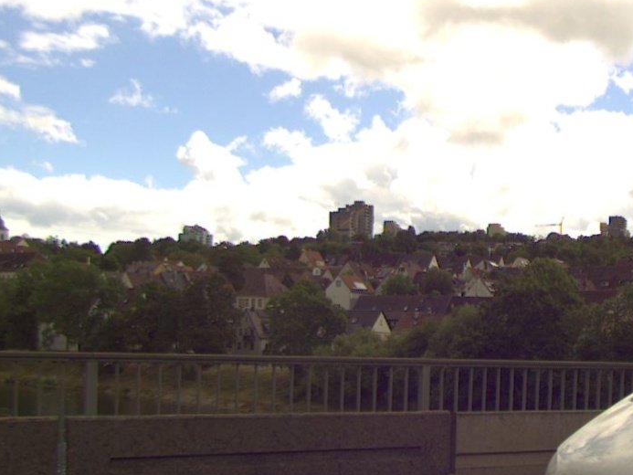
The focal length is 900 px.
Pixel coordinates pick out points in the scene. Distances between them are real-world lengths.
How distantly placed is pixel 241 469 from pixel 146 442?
0.51m

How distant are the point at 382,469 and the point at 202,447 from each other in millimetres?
1026

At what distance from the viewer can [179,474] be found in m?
4.53

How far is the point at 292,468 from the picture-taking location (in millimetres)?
4736

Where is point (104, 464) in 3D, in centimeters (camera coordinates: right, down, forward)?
(-101, 106, 445)

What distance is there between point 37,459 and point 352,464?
1565 mm

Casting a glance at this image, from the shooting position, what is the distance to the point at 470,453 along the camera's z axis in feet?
17.0

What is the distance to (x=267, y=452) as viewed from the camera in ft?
15.6

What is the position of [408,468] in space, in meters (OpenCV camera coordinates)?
(0.52, 1.26, 5.00)

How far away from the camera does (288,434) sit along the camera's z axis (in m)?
4.75

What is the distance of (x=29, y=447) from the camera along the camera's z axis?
4276mm

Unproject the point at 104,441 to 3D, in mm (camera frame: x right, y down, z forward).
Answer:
(-994, 939, 4409)

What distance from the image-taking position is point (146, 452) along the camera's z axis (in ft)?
14.8

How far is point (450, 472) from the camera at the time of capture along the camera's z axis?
5.04 m

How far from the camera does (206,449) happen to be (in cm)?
459
